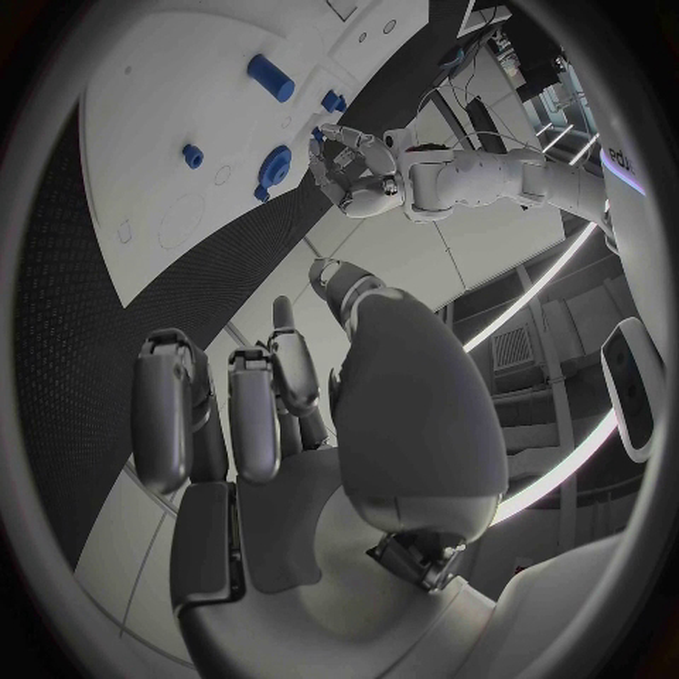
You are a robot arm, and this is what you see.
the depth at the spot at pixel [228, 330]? 124.0 centimeters.
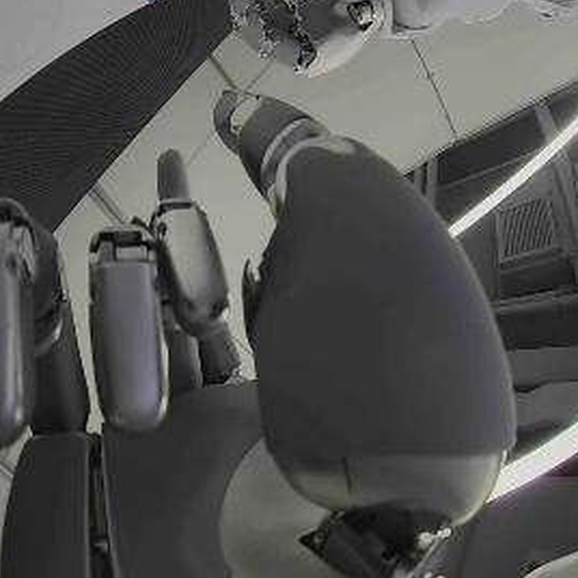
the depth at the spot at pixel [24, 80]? 15.7 centimeters.
